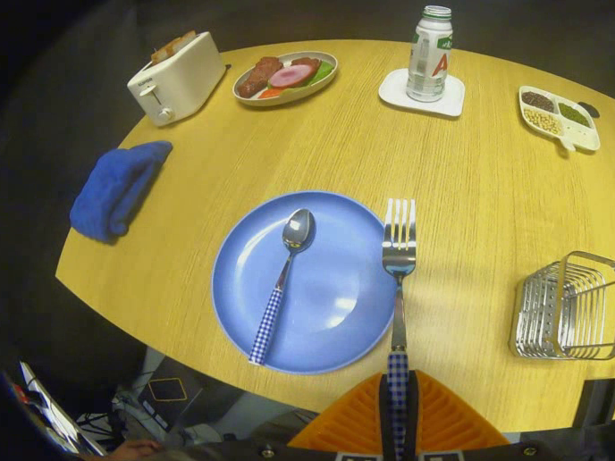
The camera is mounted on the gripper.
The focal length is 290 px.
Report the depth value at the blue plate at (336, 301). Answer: Somewhere near 28.5 centimeters.
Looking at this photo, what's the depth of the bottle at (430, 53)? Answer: 31.1 centimeters or so.
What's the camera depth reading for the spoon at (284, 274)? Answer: Around 30.4 centimeters.
